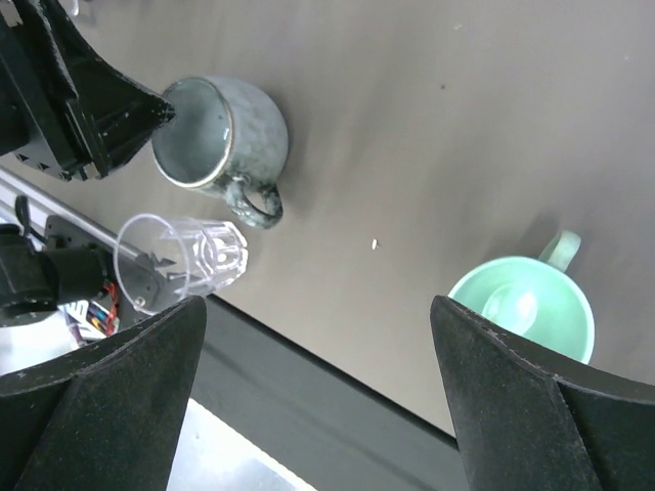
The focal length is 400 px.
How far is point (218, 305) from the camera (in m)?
0.413
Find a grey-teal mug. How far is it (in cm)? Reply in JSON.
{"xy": [212, 150], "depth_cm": 37.3}
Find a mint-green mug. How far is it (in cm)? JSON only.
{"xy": [526, 296], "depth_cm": 28.8}
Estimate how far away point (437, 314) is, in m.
0.140
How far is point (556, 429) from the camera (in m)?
0.070
